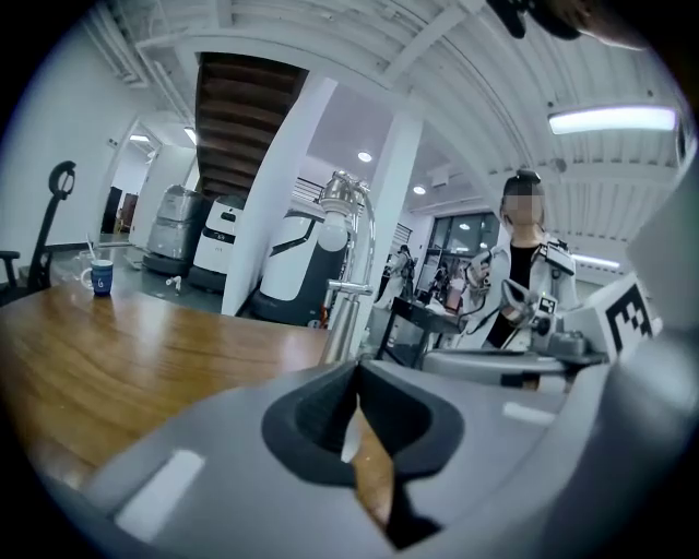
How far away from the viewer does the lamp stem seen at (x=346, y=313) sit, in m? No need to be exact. 0.20
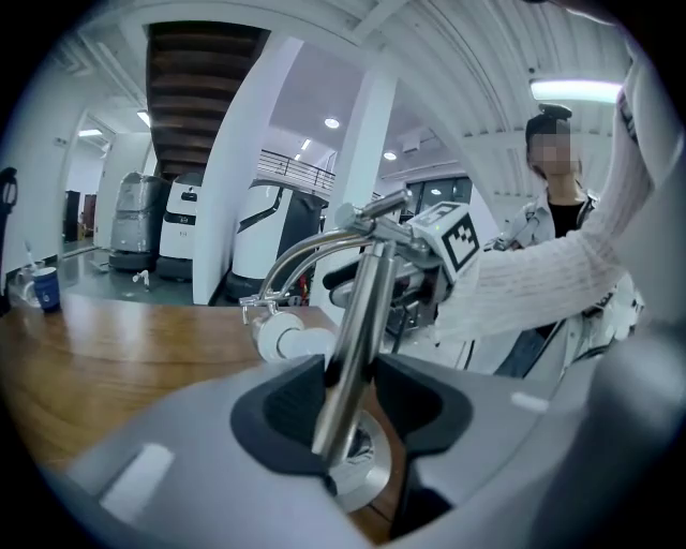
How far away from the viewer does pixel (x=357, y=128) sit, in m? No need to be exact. 0.96
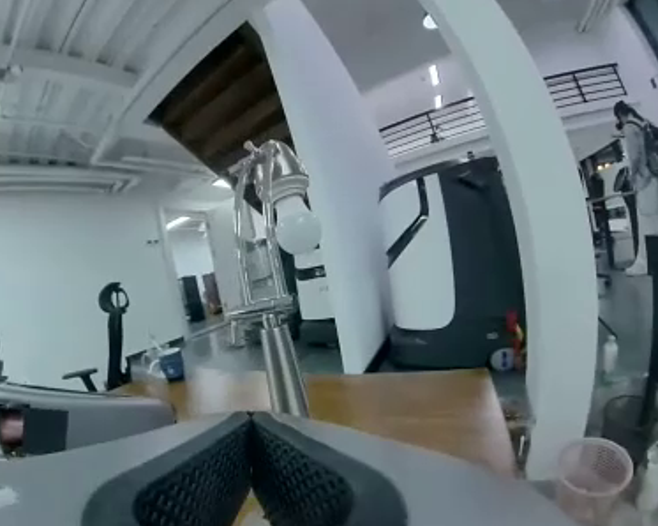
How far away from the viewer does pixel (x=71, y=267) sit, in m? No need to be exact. 2.29
